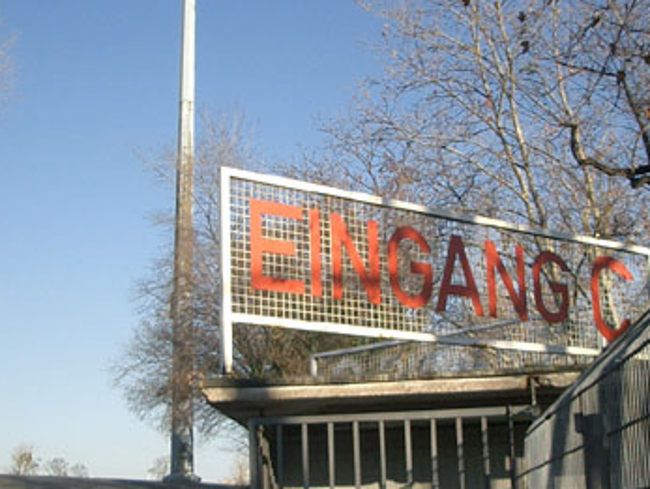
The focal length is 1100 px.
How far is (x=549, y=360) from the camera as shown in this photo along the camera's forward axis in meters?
10.8

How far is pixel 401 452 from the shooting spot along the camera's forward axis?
9054 mm

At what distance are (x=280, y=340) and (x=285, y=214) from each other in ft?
50.1

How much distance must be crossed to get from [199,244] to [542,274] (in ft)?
63.8

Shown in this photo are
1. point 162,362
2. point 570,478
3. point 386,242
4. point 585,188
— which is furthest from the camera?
point 162,362

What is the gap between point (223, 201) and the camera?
8.66 meters

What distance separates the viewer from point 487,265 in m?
10.4

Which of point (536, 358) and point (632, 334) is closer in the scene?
point (632, 334)

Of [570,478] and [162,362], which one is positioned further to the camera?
[162,362]

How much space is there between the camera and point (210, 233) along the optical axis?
97.0ft

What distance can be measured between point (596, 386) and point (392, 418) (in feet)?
13.6

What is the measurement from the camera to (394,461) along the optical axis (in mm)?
9007

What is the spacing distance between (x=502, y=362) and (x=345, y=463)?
233 cm

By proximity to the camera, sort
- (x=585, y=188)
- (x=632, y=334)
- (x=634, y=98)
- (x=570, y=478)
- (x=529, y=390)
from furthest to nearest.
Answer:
(x=585, y=188), (x=634, y=98), (x=529, y=390), (x=570, y=478), (x=632, y=334)

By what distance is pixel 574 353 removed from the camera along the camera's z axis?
10570mm

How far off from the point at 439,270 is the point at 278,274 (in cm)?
189

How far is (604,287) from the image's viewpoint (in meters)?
12.3

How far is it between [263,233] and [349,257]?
38.1 inches

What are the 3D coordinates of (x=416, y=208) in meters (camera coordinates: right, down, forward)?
(0.82, -0.32, 9.76)

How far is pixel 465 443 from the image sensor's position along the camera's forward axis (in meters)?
9.03

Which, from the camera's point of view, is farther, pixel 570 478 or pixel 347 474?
pixel 347 474

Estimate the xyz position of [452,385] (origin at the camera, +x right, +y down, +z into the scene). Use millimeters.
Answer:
(902, 995, 7744)

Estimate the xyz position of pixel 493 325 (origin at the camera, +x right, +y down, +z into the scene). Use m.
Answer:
(1.56, 0.75, 10.15)
